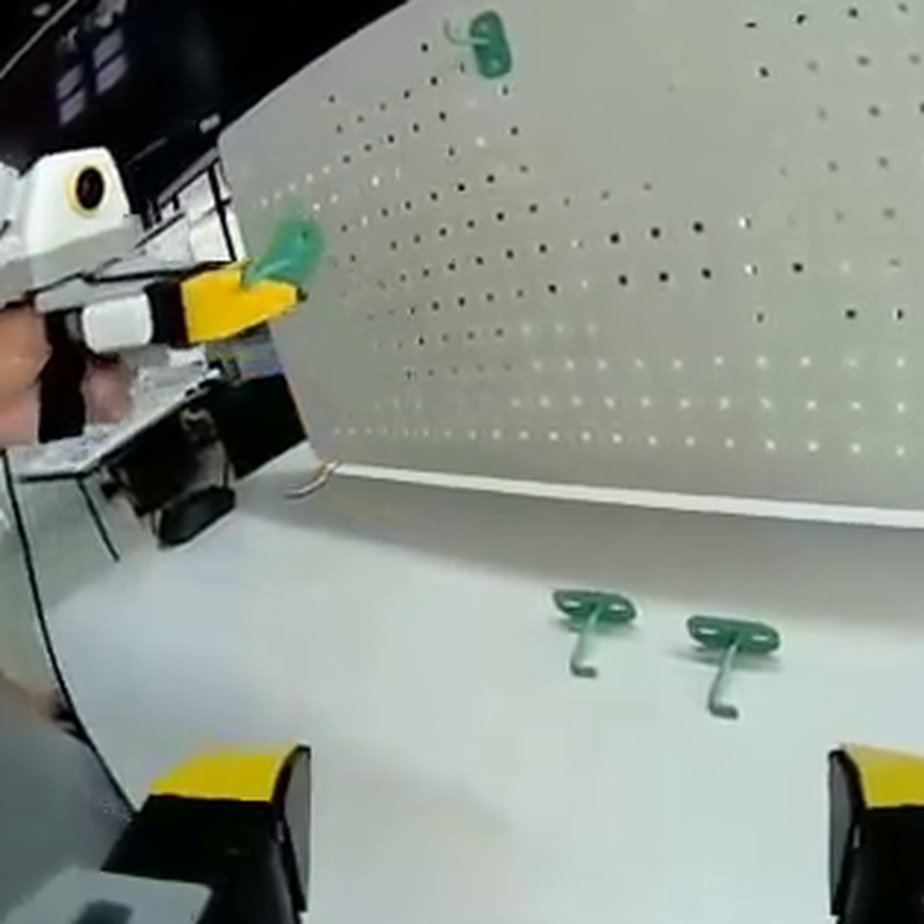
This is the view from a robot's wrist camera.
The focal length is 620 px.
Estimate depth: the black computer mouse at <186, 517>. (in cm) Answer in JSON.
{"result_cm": 56.1}
